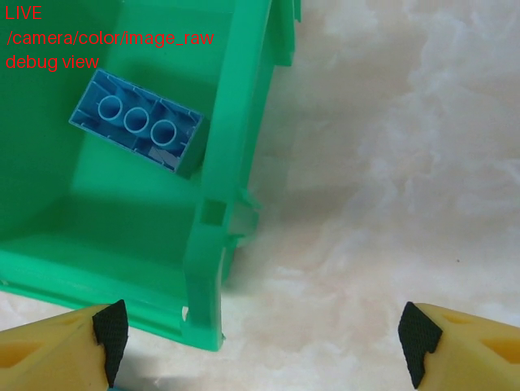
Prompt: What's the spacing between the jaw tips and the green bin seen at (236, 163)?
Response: Approx. 4.7 cm

